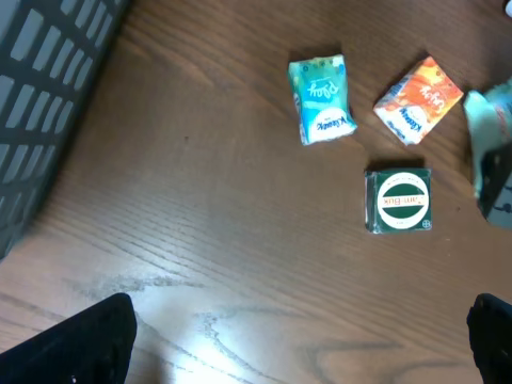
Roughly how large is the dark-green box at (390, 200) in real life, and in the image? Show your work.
Actual size ~ 6.5 cm
Endpoints: (365, 201), (430, 200)
Size in the image = sqrt((430 - 365)**2 + (201 - 200)**2) = 65 px
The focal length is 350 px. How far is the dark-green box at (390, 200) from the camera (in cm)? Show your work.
Distance from the camera = focal length * actual size / size in the image = 350 * 6.5 / 65 = 35.0 cm
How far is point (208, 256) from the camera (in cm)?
33.7
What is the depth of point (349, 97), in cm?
35.3
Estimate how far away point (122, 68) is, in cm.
31.2
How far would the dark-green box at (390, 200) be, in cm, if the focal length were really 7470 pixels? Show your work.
Distance from the camera = focal length * actual size / size in the image = 7470 * 6.5 / 65 = 747.0 cm
